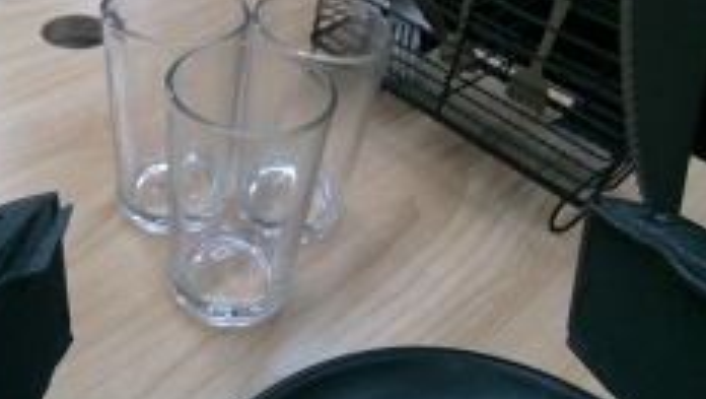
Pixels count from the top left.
### Is the point at x=695, y=339 nearer the camera than the point at x=263, y=31, or is it the reverse? Reply in plain English.
I'd say the point at x=695, y=339.

### Is the point at x=165, y=357 nearer the camera than the point at x=628, y=379, or is it the reverse? Reply in plain English.
I'd say the point at x=628, y=379.

### Is the point at x=171, y=98 nearer the camera than the point at x=430, y=278, or is it the reverse? Reply in plain English.
I'd say the point at x=171, y=98.

### 20 cm — is the point at x=123, y=175 closer than that to the camera? Write 1 for yes and 0 for no.
0

